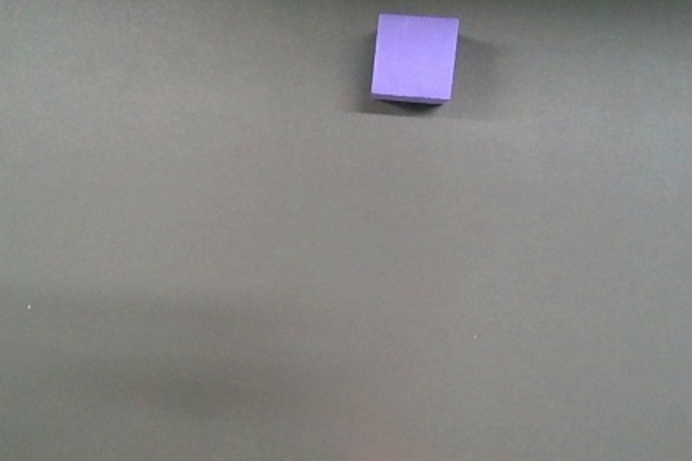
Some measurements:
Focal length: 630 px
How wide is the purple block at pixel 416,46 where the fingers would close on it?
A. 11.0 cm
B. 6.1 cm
B
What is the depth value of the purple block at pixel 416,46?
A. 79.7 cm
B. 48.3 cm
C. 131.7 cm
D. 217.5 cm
B
